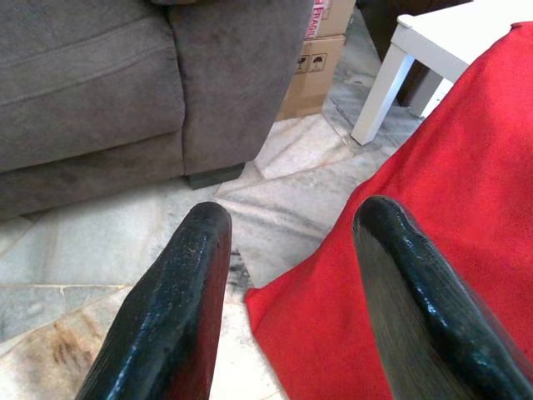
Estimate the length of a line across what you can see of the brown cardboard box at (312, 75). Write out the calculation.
True size: about 23.5 cm
Edge pixels: (298, 116), (327, 37)
Apparent size = sqrt((327 - 298)^2 + (116 - 37)^2) = 84 px
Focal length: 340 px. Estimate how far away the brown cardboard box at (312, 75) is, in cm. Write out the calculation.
Depth = focal length * true size / apparent size = 340 * 23.5 / 84 = 95.1 cm
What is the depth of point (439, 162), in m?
0.377
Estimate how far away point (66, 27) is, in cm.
41.2
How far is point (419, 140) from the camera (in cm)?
40.4
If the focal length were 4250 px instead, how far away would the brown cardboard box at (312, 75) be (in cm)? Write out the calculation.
Depth = focal length * true size / apparent size = 4250 * 23.5 / 84 = 1189.0 cm
